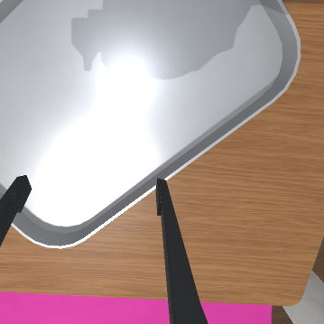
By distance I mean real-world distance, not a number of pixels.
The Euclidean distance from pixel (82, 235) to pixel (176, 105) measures 6.0 inches.
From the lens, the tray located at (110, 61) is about 7.2 inches away.
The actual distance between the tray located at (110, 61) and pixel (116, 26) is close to 1.1 inches.
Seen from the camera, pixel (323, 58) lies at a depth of 8.1 inches.
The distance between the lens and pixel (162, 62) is 7.4 inches.
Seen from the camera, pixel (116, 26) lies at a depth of 6.8 inches.
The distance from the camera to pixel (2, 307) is 10.6 inches.
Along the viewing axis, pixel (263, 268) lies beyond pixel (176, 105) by 3.3 inches.
